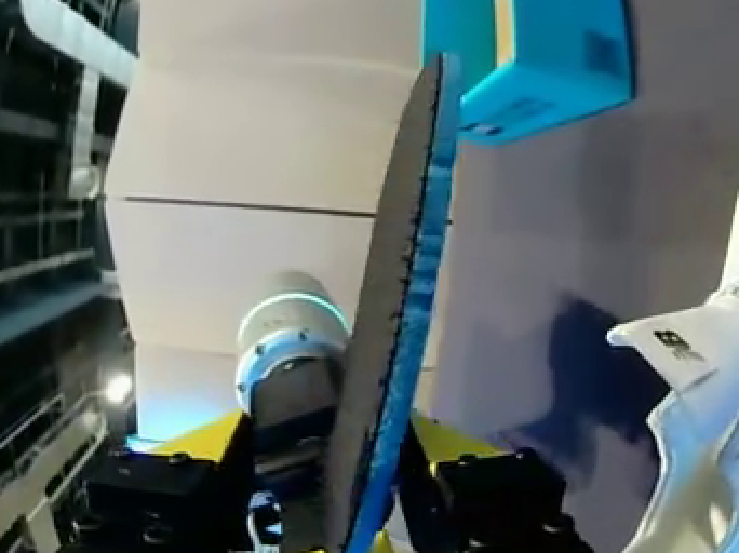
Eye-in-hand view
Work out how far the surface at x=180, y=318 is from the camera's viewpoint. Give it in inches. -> About 74.6in from the camera.
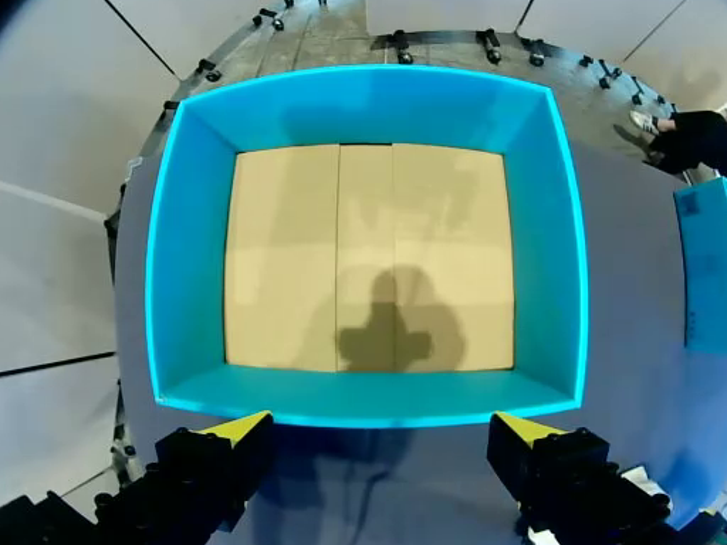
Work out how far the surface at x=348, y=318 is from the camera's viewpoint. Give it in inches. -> About 13.3in from the camera.
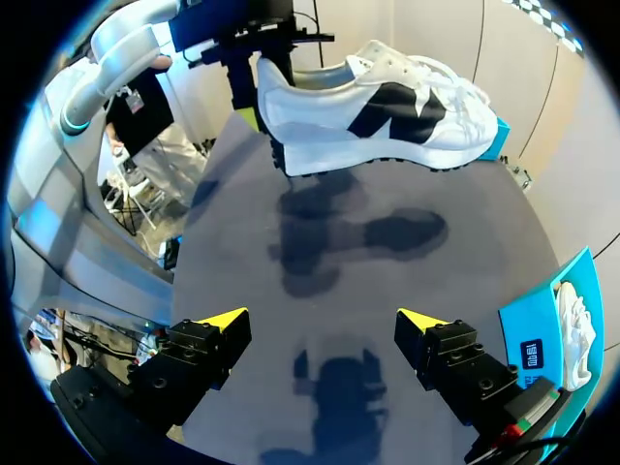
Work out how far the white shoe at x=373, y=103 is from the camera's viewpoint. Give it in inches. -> About 5.4in from the camera.
